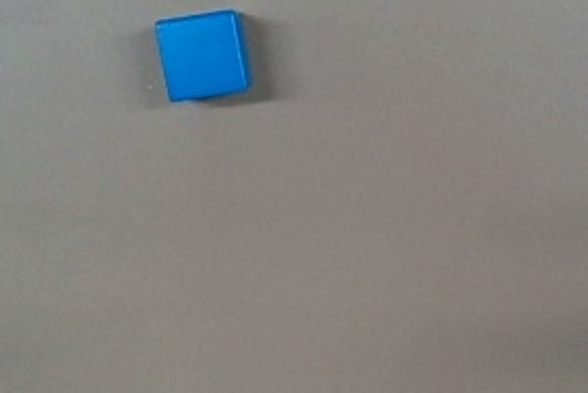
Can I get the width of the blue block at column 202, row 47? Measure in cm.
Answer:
~5.3 cm
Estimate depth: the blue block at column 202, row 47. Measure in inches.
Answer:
~19.8 in
